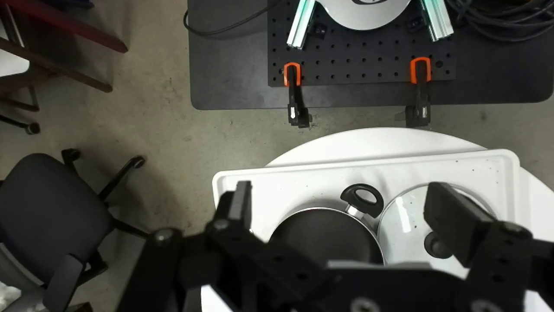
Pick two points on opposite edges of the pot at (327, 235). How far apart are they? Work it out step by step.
Real size ~ 22.9 cm
Opposite edges: (277, 226), (376, 224)
Size in pixels = sqrt((376 - 277)**2 + (226 - 224)**2) = 99 px
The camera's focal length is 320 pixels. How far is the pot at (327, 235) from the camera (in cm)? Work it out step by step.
Depth = focal length * real size / size in pixels = 320 * 22.9 / 99 = 74.0 cm
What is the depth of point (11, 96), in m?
2.11
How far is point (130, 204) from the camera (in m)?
1.97
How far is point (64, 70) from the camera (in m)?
1.60
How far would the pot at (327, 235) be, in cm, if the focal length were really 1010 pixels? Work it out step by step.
Depth = focal length * real size / size in pixels = 1010 * 22.9 / 99 = 233.6 cm
